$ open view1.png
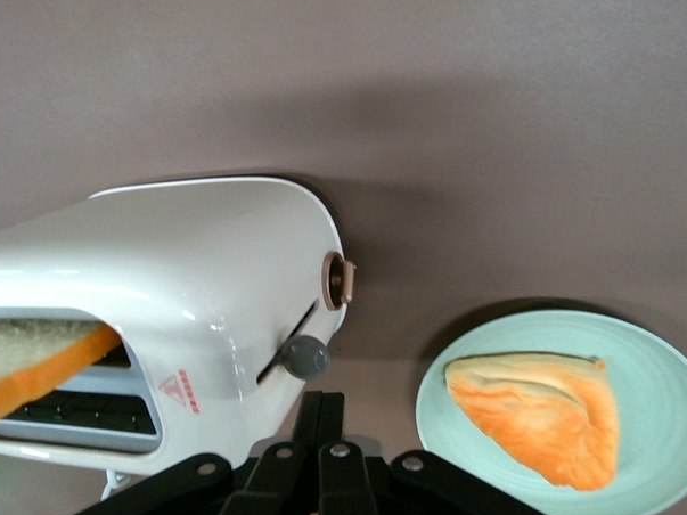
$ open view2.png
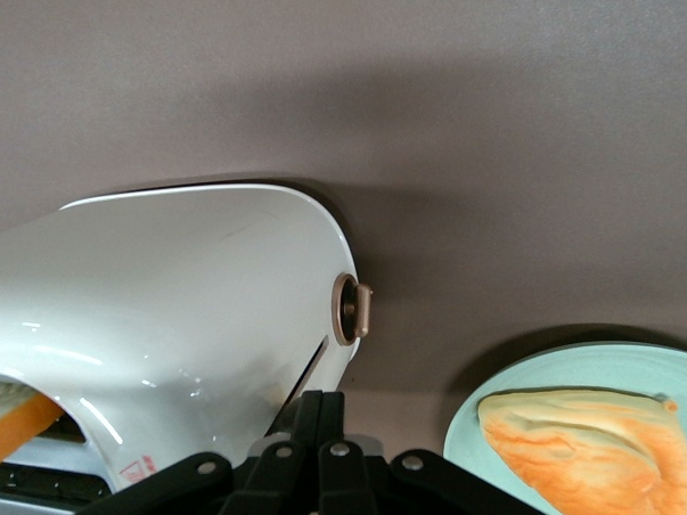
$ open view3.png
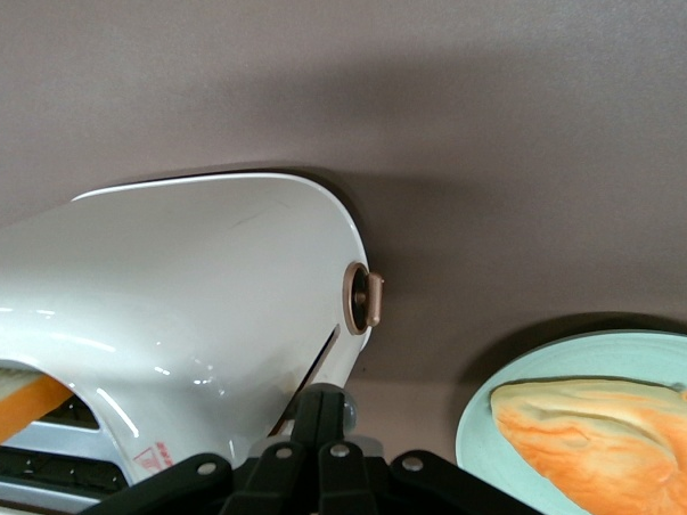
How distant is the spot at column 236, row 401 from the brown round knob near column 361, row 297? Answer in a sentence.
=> The vector from the brown round knob near column 361, row 297 to the spot at column 236, row 401 has a length of 4.2 inches.
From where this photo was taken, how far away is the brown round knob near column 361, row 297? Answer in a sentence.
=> As far as I can tell, the brown round knob near column 361, row 297 is 9.2 inches from the camera.
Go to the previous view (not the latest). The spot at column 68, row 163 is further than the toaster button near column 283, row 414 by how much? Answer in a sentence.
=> The additional distance from the camera to the spot at column 68, row 163, beyond the toaster button near column 283, row 414, is 5.7 inches.
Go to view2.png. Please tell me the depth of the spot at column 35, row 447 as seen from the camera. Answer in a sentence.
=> The depth of the spot at column 35, row 447 is 6.7 inches.
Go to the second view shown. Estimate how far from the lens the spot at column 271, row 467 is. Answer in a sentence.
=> In camera coordinates, the spot at column 271, row 467 has a depth of 4.0 inches.
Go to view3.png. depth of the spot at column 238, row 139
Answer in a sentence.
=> In camera coordinates, the spot at column 238, row 139 has a depth of 10.6 inches.
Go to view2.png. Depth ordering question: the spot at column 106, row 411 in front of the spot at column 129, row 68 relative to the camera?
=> yes
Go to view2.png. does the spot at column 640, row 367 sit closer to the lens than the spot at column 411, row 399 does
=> yes
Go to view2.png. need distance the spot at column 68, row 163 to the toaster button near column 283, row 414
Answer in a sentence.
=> A string stretched from the spot at column 68, row 163 to the toaster button near column 283, row 414 would measure 10.0 inches.
